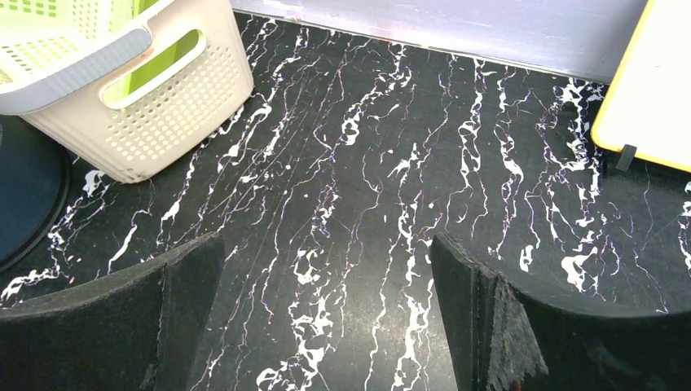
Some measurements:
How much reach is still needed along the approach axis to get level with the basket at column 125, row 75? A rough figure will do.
Measured along the approach axis, the fingertips are short of the basket at column 125, row 75 by 22 centimeters.
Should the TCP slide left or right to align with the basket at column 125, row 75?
To grasp the basket at column 125, row 75, the jaws have to slide left.
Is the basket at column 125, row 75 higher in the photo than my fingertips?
Yes.
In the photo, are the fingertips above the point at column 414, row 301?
Yes.
